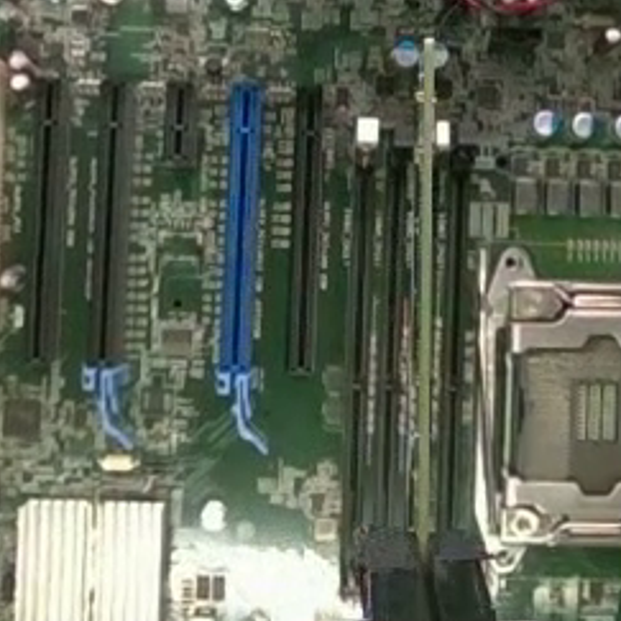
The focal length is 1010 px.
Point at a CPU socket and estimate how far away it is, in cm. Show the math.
Pixel: (596, 435)
Edges: (601, 284), (601, 545)
Span in pixels = 545 − 284 = 261 px
Physical span ≈ 8.3 cm
Distance = focal length × physical span / span in pixels = 1010 × 8.3 / 261 = 32.1 cm
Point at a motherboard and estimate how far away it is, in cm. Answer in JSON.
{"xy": [284, 261], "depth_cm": 32.2}
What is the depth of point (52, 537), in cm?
30.9
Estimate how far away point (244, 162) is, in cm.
31.9
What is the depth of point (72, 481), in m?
0.32
